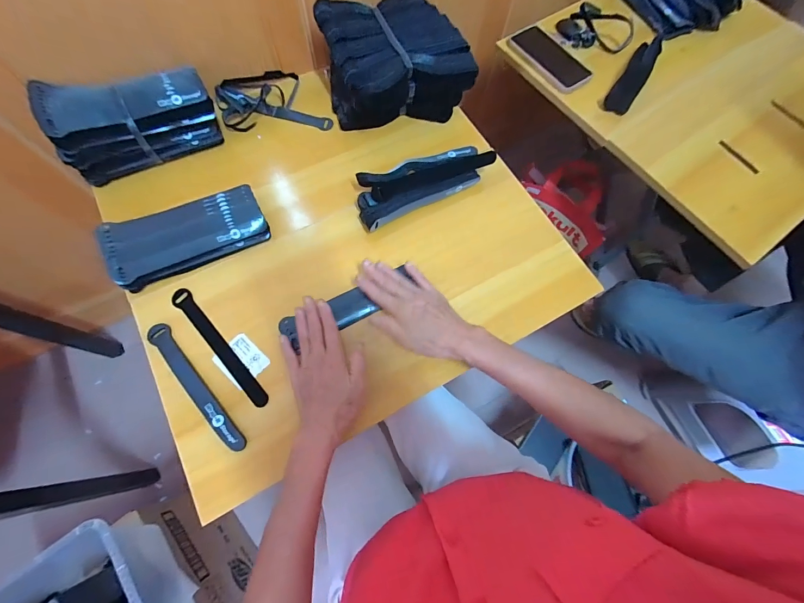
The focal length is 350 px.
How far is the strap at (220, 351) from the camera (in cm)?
45.3
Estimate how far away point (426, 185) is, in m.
0.509
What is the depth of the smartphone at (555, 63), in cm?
64.8
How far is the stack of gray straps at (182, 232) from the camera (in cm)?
48.2
